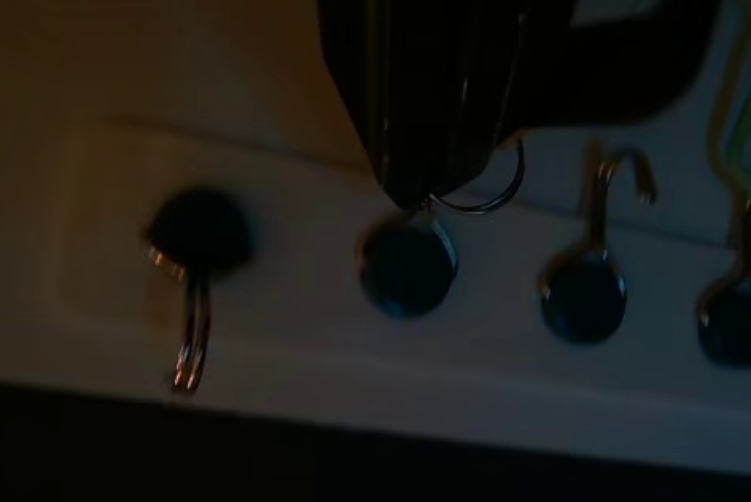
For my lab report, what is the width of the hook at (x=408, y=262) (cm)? roughly 2 centimeters
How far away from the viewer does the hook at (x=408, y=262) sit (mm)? roughly 146 millimeters
